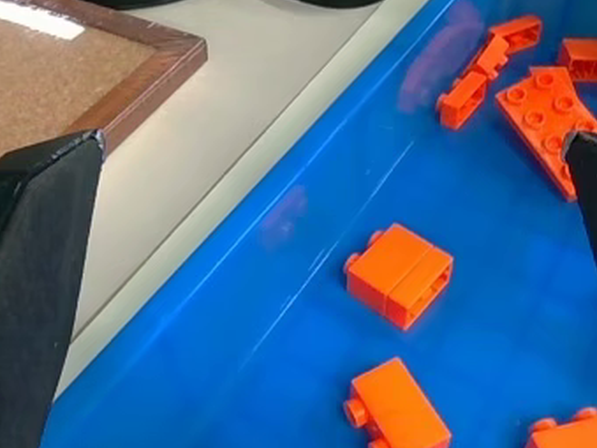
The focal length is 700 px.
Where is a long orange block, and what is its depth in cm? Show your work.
Pixel: (404, 272)
Opposite edges: (372, 309), (421, 238)
Size in pixels = √((421 - 372)² + (309 - 238)²) = 86 px
True size ≈ 3.2 cm
Depth = focal length · true size / size in pixels = 700 · 3.2 / 86 = 26.0 cm
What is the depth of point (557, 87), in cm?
31.5
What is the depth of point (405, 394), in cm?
21.2
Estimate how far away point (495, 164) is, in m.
0.30
